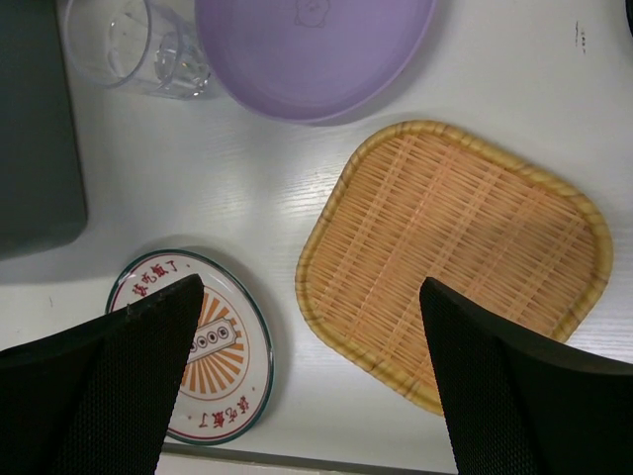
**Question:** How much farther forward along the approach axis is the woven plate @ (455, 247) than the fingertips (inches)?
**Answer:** Roughly 4.1 inches ahead of the tips.

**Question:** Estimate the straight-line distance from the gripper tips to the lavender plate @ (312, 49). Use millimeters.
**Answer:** Something like 240 millimeters.

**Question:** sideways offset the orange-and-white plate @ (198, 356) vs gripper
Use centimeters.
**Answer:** That's 12.3 centimeters left.

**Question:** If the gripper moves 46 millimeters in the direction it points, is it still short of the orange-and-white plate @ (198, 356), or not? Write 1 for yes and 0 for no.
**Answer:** 1

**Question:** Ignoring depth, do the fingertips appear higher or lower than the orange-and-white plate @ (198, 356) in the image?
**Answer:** In the image, the fingertips appear higher than the orange-and-white plate @ (198, 356).

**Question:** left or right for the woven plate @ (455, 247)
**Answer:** It's right for the woven plate @ (455, 247).

